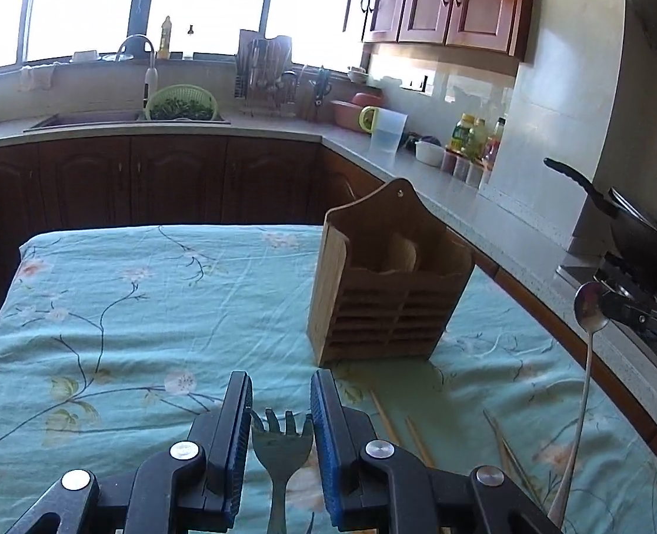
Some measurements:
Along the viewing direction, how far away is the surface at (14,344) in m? 0.300 m
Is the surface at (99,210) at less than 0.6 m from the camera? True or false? false
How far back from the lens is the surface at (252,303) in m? 0.471 m
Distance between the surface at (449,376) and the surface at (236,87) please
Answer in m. 1.864 m
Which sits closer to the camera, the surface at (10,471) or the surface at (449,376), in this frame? the surface at (10,471)
